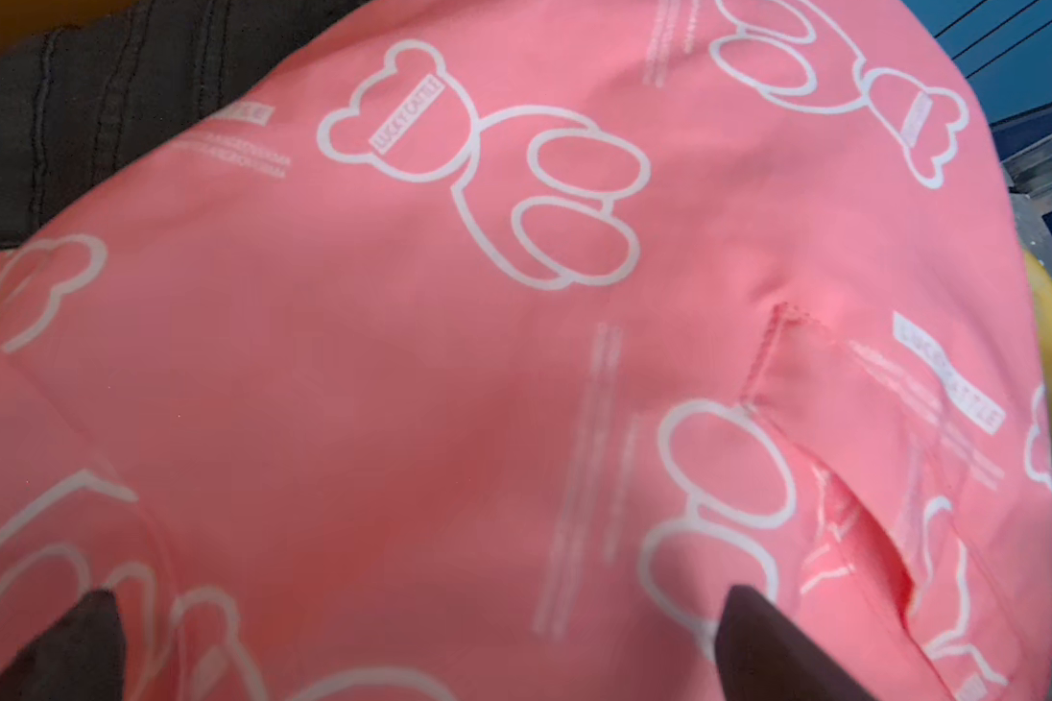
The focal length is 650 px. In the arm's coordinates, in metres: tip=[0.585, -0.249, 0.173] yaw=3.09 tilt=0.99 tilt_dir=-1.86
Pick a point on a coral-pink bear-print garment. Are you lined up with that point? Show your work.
Coral-pink bear-print garment: at (552, 329)
Where the gripper would land if it went straight down: (407, 631)
Gap right in the picture ≈ 0.028 m
Gap up in the picture ≈ 0.048 m
Picture right, in the arm's axes = (cos(yaw), sin(yaw)) = (cos(3.09), sin(3.09)) = (-0.999, 0.052)
Picture up, in the arm's axes = (-sin(yaw), cos(yaw)) = (-0.052, -0.999)
Move = gap right × picture right + gap up × picture up = 0.028 × (-0.999, 0.052) + 0.048 × (-0.052, -0.999) = (-0.030, -0.046) m
Target = tip + move = (0.585, -0.249) + (-0.030, -0.046) = (0.555, -0.295) m
Distance to move = √((-0.030)² + (-0.046)²) = 0.055 m
Lined up (within 0.02 m)? 0.055 ≥ 0.02, so no
